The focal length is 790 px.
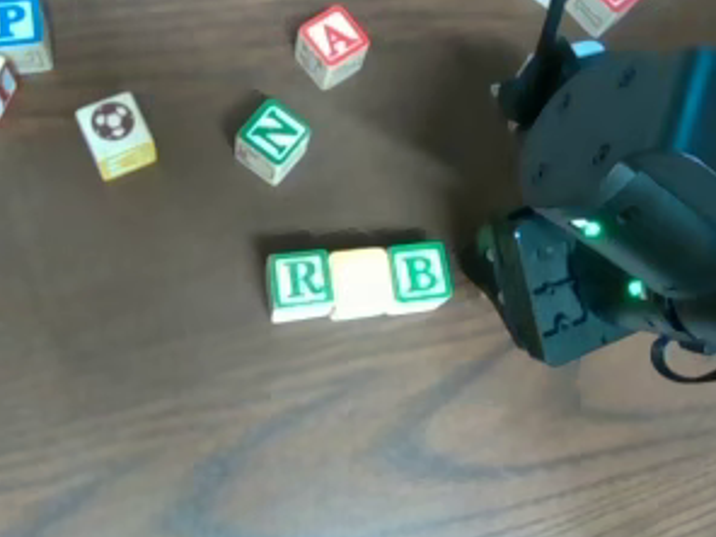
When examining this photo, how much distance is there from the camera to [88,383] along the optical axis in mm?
394

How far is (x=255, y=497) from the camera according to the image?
39.5 centimetres

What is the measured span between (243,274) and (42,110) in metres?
0.143

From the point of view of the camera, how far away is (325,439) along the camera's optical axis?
407 millimetres

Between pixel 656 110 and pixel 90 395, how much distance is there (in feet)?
0.975

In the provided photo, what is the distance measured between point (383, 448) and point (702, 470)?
178 millimetres

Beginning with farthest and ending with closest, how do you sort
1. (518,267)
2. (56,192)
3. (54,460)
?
(56,192) → (54,460) → (518,267)

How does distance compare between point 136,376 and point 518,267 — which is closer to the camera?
point 518,267

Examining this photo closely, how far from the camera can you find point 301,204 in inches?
17.10

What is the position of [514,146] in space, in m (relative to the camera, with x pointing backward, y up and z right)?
(-0.466, 0.073, 0.093)

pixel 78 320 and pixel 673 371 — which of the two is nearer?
pixel 78 320

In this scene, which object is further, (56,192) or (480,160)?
(480,160)

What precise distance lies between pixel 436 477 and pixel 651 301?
174mm

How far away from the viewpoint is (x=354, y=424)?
411mm

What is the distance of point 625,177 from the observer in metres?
0.227

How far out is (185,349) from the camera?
1.332 ft

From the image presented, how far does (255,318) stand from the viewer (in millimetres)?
416

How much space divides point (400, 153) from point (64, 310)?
20.1 centimetres

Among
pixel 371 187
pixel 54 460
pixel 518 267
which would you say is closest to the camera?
pixel 518 267

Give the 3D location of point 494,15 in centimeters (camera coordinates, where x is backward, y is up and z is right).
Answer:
(-48.6, 15.9, 8.6)

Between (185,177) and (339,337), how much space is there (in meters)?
0.121

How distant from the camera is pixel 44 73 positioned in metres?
0.428

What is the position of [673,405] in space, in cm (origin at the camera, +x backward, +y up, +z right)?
(-44.3, -7.6, 17.6)
